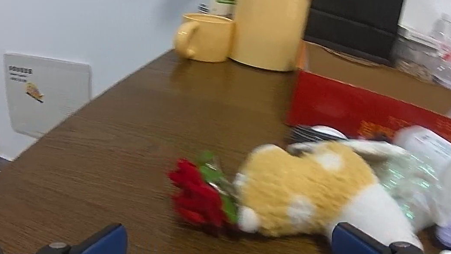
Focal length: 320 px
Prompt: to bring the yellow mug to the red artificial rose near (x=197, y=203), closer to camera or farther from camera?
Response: closer

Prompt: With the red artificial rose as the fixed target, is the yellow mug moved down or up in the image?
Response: down

